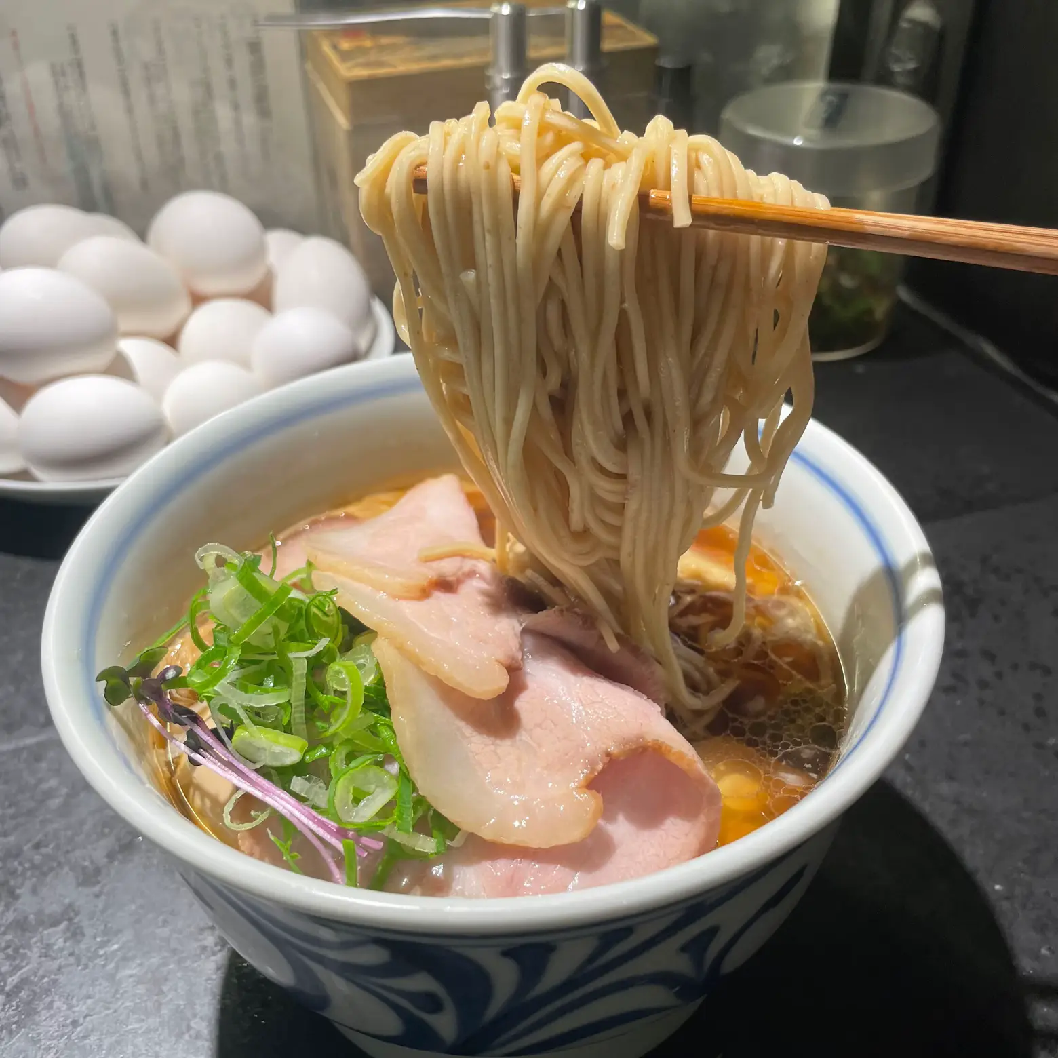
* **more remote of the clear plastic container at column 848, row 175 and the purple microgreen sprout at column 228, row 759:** The clear plastic container.
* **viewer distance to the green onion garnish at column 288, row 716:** 33 cm.
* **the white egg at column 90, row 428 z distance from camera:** 49 cm.
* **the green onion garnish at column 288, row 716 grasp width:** 5 cm.
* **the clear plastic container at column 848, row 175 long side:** 11 cm.
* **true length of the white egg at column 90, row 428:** 5 cm.
